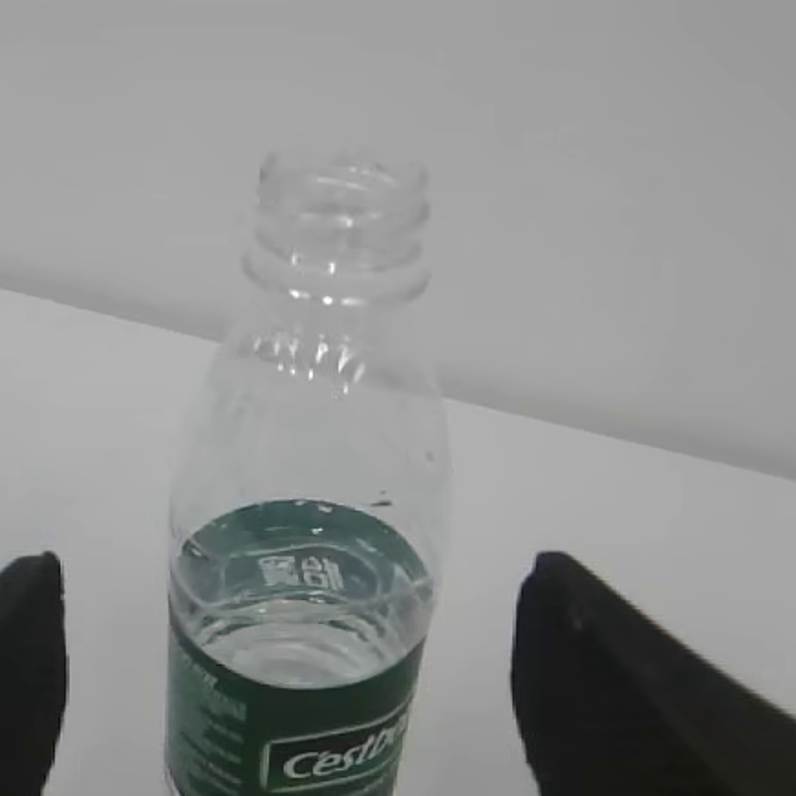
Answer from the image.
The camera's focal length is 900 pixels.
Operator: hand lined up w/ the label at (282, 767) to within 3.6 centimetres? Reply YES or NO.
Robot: NO
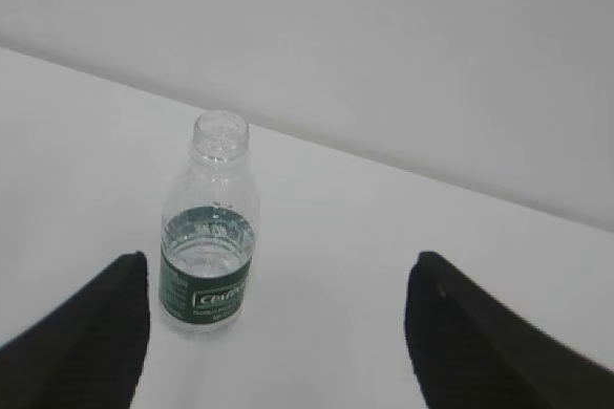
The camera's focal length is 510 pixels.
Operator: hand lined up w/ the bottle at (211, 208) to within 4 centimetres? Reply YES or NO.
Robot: NO
